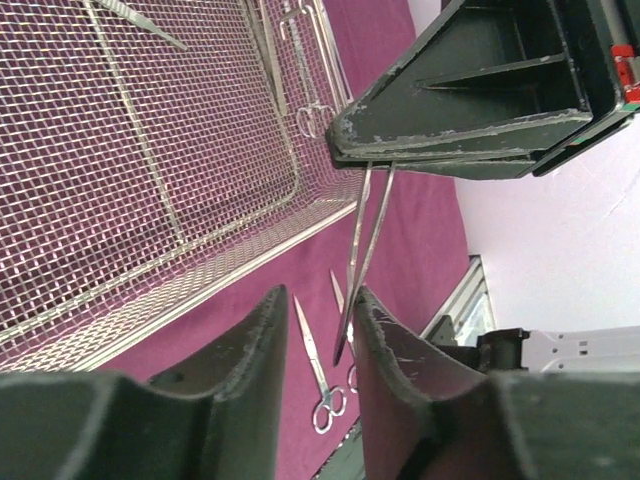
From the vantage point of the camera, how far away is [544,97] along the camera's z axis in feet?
0.487

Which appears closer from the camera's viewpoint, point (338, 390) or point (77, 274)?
point (77, 274)

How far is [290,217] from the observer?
386mm

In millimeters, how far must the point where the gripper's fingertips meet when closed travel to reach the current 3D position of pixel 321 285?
286

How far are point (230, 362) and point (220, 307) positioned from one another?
0.853 feet

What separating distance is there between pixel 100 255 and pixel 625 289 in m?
0.796

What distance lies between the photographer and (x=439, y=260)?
2.216 feet

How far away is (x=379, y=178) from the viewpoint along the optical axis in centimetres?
54.5

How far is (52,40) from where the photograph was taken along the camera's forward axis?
0.255 metres

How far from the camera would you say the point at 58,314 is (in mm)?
241

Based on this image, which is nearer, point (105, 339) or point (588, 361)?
point (105, 339)

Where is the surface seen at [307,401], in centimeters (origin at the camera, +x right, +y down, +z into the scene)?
(-1.2, 15.0, 39.9)

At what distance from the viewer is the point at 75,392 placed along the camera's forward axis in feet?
0.107

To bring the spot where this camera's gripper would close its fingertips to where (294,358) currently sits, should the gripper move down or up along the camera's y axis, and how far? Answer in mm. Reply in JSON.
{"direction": "down", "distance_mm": 89}

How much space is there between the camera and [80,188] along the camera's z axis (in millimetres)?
258

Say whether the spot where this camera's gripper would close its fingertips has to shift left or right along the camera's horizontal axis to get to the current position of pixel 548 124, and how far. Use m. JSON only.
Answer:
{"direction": "right", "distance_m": 0.072}

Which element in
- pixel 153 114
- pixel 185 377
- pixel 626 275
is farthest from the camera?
pixel 626 275

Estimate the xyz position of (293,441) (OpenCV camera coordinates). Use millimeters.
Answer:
(-23, 178, 377)

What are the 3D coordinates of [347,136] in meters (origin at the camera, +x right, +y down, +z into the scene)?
(0.009, -0.033, 0.137)

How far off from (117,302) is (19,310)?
0.170 feet

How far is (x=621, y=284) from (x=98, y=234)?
79.3cm

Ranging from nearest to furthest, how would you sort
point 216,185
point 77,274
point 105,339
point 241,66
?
point 105,339
point 77,274
point 216,185
point 241,66

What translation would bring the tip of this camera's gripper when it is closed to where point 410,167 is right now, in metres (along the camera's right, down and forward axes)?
(0.033, -0.044, 0.005)

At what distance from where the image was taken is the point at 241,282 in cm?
35.4

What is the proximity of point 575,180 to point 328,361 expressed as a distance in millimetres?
537

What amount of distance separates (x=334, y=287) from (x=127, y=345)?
267mm

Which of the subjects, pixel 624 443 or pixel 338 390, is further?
pixel 338 390
